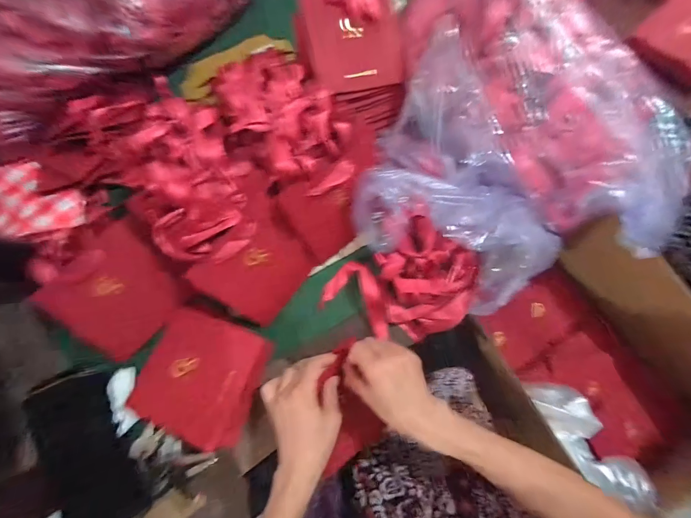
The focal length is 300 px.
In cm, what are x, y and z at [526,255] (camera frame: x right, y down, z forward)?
(24.3, -0.5, 40.6)

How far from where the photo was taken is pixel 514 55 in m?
0.355

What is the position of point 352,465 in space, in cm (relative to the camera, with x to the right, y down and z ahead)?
(1.0, 31.1, 45.5)

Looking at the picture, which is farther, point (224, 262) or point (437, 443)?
point (224, 262)

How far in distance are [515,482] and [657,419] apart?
619mm

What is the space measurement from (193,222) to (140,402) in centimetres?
25.2

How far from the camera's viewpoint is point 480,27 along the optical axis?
36.3 centimetres

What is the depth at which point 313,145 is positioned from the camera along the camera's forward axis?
0.369 metres

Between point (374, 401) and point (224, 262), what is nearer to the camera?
point (374, 401)

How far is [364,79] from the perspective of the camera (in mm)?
460

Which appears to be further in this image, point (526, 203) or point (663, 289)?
point (663, 289)

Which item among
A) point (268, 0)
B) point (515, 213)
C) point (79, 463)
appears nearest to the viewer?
point (515, 213)

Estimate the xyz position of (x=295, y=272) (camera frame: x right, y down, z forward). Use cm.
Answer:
(-7.4, 2.0, 44.3)

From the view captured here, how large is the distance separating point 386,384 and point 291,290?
0.194 m

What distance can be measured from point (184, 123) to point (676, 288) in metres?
0.865

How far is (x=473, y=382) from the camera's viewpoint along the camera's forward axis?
1.691ft

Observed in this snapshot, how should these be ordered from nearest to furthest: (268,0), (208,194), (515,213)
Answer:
(208,194) → (515,213) → (268,0)

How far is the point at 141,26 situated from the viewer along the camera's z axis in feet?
1.467

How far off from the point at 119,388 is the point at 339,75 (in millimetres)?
537

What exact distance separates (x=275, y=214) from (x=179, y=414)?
0.937ft

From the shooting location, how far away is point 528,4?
0.349m

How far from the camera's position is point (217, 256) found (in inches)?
14.55

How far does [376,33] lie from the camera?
0.442 meters
